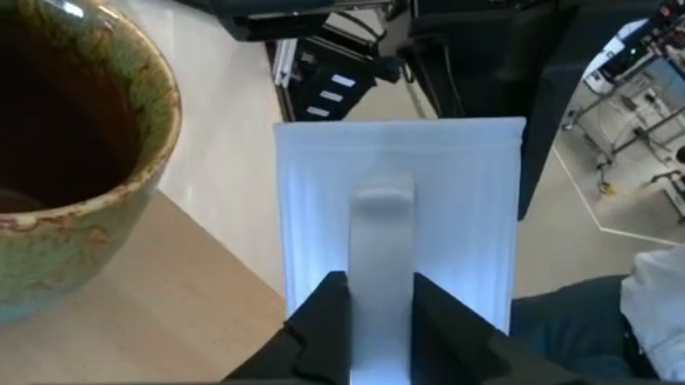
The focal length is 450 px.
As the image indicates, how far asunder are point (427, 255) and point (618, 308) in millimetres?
631

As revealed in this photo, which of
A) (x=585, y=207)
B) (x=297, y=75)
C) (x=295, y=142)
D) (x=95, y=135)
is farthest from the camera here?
(x=585, y=207)

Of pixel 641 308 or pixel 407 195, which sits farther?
pixel 641 308

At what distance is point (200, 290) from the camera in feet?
0.806

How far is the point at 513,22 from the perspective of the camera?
0.490 feet

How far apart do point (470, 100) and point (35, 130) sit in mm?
176

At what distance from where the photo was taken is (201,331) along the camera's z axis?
23.2cm

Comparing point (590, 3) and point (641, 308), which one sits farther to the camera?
point (641, 308)

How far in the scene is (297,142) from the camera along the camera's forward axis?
12.3 centimetres

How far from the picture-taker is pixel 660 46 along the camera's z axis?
443.9 centimetres

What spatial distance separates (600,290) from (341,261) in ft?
2.227

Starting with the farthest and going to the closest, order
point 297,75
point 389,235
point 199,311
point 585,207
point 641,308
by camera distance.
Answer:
point 585,207
point 297,75
point 641,308
point 199,311
point 389,235

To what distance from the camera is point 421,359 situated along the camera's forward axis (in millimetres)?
81

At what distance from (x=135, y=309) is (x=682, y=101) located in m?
5.441

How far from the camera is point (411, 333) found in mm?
88

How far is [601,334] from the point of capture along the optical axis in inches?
24.27

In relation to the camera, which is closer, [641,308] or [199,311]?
[199,311]

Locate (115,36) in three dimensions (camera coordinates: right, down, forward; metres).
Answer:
(-0.081, -0.056, 0.159)

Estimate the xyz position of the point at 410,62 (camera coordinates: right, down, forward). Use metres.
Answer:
(0.024, -0.047, 0.165)

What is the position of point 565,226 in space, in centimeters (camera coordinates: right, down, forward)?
(165.0, 25.8, 331.4)

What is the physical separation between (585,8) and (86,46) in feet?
0.555

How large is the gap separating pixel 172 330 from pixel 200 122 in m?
0.344

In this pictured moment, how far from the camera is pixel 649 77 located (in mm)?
4597
